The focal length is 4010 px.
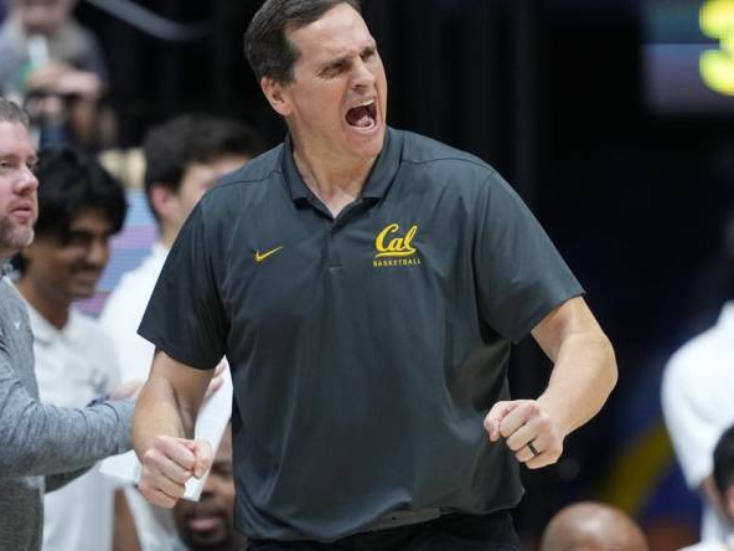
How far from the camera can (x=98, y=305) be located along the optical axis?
13.4 metres

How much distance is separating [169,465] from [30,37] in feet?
25.0

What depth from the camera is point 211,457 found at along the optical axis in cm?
753

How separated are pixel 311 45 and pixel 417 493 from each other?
950 millimetres

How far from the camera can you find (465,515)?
7.75 meters

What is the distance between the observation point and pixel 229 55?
1657cm

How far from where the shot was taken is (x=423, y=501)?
24.8 ft

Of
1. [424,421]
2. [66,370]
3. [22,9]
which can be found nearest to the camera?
[424,421]

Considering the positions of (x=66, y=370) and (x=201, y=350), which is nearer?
(x=201, y=350)

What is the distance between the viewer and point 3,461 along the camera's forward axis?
8363mm

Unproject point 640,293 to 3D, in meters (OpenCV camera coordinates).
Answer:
(1.23, 0.08, 17.96)

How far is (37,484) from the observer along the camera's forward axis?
8909 millimetres

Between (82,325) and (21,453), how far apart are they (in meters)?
2.89

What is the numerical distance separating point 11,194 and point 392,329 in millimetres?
1593

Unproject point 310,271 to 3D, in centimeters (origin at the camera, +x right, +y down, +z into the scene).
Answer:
(-11, -1, 771)

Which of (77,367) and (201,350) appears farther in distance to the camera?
(77,367)

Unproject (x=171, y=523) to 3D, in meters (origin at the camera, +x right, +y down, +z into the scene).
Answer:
(-0.57, 0.73, 11.81)

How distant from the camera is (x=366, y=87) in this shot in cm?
783

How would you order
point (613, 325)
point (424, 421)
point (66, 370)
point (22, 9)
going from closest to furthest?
point (424, 421) < point (66, 370) < point (22, 9) < point (613, 325)

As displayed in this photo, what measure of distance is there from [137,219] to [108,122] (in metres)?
0.83

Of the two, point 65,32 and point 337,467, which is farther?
point 65,32

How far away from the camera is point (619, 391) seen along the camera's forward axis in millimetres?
17698

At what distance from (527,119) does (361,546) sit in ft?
26.3
